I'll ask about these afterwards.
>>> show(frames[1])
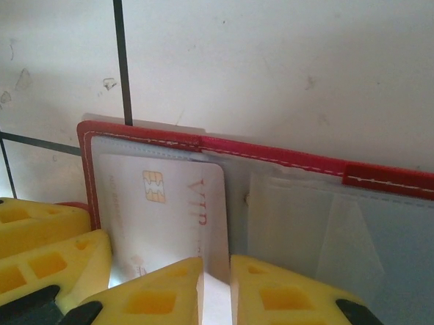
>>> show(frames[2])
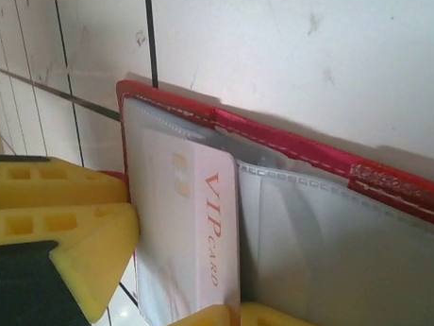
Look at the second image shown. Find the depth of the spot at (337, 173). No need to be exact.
approx. 0.07 m

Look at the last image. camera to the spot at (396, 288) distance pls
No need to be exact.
approx. 0.06 m

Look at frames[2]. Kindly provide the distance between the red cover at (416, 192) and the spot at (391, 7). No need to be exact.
approx. 0.03 m

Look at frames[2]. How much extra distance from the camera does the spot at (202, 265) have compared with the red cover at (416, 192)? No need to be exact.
approx. 0.05 m

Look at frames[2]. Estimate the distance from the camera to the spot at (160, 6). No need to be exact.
approx. 0.11 m

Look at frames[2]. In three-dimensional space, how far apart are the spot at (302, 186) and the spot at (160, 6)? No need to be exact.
approx. 0.07 m

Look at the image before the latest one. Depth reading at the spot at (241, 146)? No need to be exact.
approx. 0.09 m

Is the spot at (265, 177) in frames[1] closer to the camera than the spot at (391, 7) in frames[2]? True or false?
false

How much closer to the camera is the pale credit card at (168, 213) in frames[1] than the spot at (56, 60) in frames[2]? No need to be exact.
0.11 m

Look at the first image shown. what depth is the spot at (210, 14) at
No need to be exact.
approx. 0.08 m

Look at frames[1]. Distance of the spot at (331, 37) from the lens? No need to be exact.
approx. 0.07 m

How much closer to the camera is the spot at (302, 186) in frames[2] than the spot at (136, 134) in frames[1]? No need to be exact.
0.03 m

